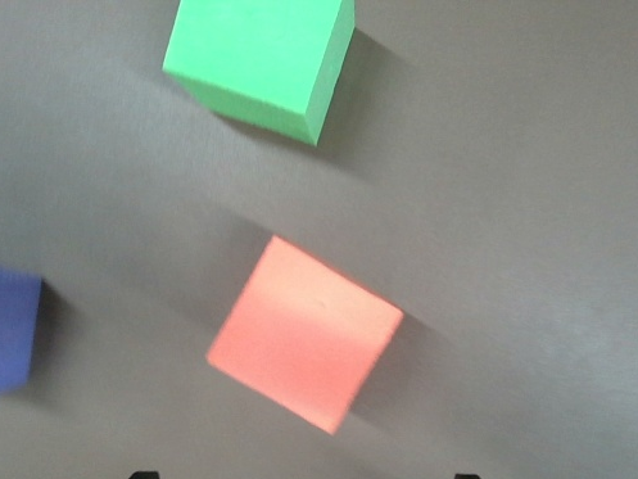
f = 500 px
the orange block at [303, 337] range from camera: 21 centimetres.
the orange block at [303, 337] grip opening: 6 centimetres.
